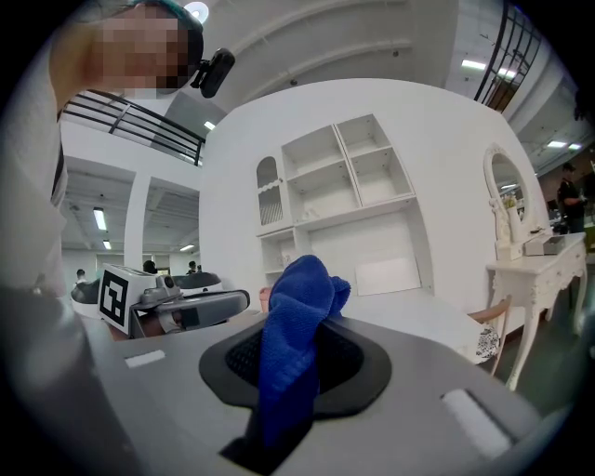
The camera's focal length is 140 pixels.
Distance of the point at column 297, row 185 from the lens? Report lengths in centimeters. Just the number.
97.7

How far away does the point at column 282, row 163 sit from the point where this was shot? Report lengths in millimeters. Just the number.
907

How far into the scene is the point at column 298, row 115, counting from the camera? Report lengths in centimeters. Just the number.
118.2

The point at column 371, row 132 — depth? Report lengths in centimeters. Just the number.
82.4

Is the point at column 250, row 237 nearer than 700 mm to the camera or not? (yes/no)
No.

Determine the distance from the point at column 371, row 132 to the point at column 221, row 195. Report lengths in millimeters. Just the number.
1695

